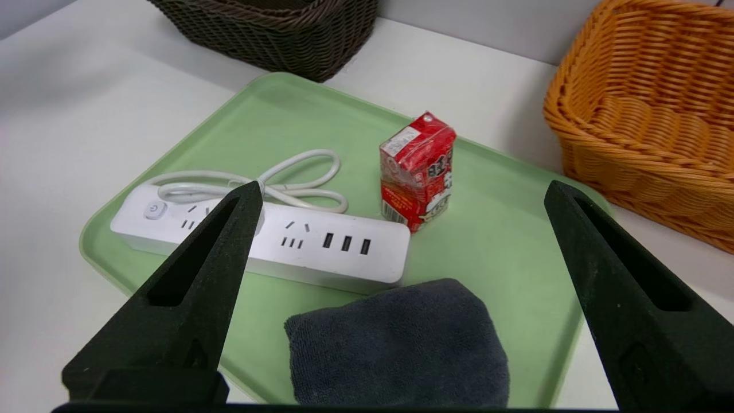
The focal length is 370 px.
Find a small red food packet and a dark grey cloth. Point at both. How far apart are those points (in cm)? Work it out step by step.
Small red food packet: at (416, 152), depth: about 24.1 cm
Dark grey cloth: at (401, 349), depth: about 20.8 cm
Difference in the image plane: about 11.5 cm
Depth difference = 24.1 - 20.8 = 3.3 cm
Distance = sqrt(difference in the image plane^2 + depth difference^2) = sqrt(11.5^2 + 3.3^2) = 12.0 cm
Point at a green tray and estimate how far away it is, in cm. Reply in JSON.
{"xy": [488, 245], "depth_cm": 29.5}
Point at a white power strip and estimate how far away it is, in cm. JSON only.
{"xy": [337, 251], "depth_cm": 26.7}
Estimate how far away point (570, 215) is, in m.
0.103
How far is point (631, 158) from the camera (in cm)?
22.9
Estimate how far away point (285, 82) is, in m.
0.419
